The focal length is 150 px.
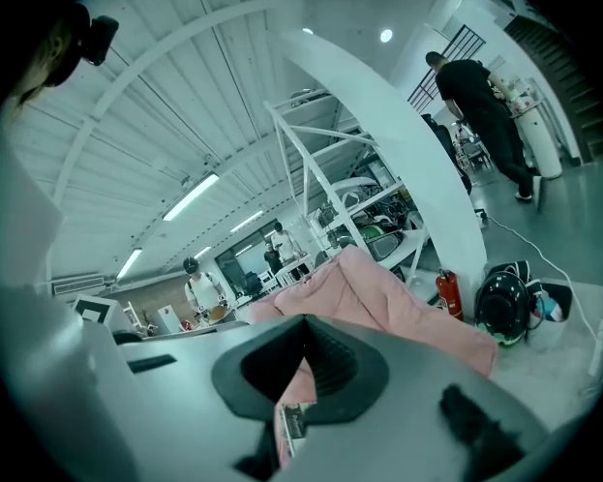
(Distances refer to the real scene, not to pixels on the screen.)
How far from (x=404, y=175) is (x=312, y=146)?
1.110 m

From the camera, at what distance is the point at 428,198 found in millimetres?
659

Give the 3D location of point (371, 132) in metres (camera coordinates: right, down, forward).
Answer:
(0.432, -0.686, 0.739)

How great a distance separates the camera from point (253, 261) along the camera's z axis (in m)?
4.769

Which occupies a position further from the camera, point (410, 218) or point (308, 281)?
point (410, 218)

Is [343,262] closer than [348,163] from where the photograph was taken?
Yes

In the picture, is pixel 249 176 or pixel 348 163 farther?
pixel 249 176

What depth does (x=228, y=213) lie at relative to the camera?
418.0cm

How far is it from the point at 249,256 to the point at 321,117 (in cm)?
449.0

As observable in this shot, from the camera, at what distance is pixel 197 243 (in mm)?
4305

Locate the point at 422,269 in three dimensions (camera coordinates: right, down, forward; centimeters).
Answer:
(117.9, 27.7, 116.3)

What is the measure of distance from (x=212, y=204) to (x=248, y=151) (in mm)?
1753

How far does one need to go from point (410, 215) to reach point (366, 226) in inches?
31.60

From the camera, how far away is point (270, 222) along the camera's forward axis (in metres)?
4.862

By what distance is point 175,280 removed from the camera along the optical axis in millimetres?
4366

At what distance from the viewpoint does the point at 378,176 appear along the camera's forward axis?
5.469 m

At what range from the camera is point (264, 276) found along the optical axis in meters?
4.992

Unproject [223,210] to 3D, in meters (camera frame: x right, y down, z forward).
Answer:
(-2.209, -0.862, 3.806)

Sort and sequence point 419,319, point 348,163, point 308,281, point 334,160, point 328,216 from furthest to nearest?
point 328,216 → point 348,163 → point 334,160 → point 308,281 → point 419,319

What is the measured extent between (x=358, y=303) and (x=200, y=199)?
3498 mm

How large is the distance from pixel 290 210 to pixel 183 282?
4.806 metres

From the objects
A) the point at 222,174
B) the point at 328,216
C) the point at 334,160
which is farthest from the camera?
the point at 222,174

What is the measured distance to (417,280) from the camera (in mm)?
1105
